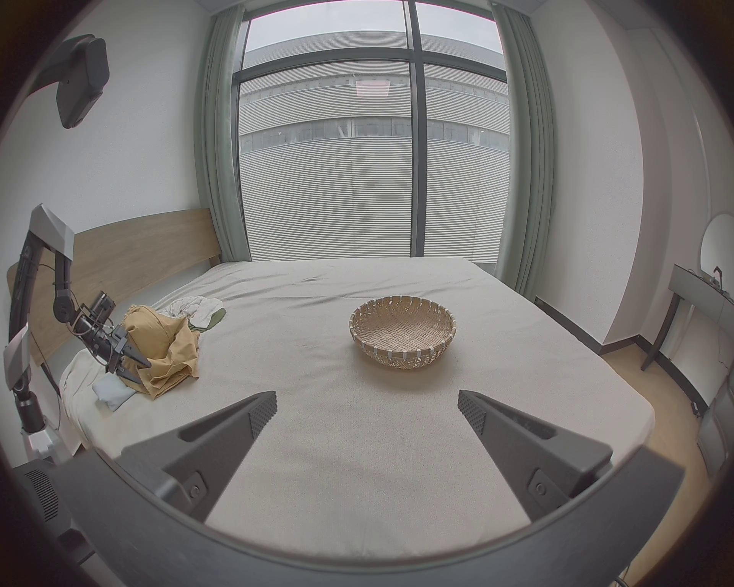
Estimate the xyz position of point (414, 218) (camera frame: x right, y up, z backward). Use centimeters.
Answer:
(35.5, 56.8, -139.5)

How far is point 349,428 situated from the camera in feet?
1.018

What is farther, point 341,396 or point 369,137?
point 369,137

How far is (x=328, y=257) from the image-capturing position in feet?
5.096

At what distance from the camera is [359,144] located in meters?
1.239

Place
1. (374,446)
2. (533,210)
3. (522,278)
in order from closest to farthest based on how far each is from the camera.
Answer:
(374,446) → (533,210) → (522,278)

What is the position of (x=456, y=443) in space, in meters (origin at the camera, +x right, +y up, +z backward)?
(0.150, -0.249, -0.264)

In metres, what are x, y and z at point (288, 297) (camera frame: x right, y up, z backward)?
(-0.334, -0.011, -0.814)

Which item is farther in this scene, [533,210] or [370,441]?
[533,210]

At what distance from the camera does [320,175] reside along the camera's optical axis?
132.5cm

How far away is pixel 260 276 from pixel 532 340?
1297 mm

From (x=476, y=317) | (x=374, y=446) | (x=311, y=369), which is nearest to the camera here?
(x=374, y=446)

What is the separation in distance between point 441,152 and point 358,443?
1.610 metres

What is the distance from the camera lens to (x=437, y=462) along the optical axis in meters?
0.240

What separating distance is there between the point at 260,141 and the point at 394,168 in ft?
3.538

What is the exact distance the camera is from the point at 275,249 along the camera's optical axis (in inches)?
59.56

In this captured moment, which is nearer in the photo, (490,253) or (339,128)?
(339,128)

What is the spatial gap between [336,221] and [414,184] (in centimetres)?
64.8

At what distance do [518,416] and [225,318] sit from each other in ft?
2.837

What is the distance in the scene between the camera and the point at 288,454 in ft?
0.854

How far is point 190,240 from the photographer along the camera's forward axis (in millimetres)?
1074

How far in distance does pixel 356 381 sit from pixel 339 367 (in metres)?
0.061

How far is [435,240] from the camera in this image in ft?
4.623
